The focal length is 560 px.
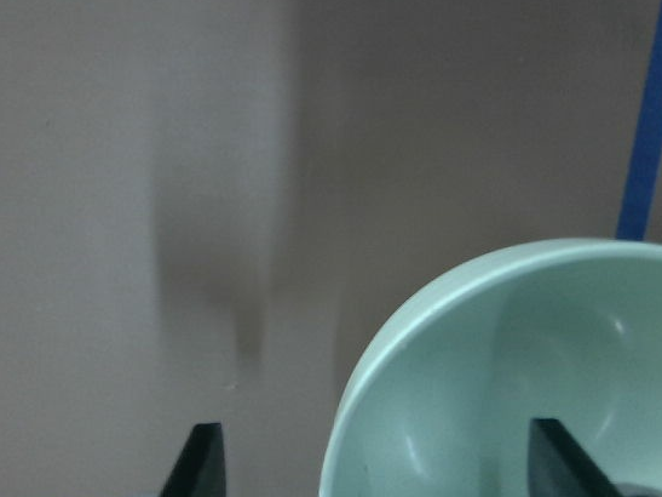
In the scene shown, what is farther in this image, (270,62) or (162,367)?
(162,367)

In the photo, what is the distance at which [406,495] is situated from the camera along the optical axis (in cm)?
17.4

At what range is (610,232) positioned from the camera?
0.599 ft

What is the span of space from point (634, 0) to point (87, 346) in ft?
0.651

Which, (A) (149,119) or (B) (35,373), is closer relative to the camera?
(A) (149,119)

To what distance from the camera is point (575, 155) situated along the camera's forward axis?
174 millimetres

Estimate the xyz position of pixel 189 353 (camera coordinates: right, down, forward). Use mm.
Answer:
(-46, 34, 185)

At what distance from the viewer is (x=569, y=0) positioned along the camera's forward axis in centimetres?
16.1

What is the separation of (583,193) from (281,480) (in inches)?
5.51

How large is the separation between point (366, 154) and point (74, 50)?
0.290ft

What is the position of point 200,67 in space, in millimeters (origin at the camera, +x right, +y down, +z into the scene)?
(-38, -52, 160)

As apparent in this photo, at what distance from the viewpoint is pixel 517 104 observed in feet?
0.552

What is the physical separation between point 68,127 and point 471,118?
11.9 centimetres

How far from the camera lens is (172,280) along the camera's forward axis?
0.584 ft

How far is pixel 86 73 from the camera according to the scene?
0.521 ft

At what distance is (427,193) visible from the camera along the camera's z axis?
0.571 ft

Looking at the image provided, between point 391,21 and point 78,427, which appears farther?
point 78,427

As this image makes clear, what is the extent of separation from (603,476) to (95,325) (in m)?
0.149

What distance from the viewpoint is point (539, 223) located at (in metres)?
0.179

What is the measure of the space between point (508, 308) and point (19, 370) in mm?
158

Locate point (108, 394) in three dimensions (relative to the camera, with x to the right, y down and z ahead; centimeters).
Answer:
(-7.4, 4.9, 18.8)
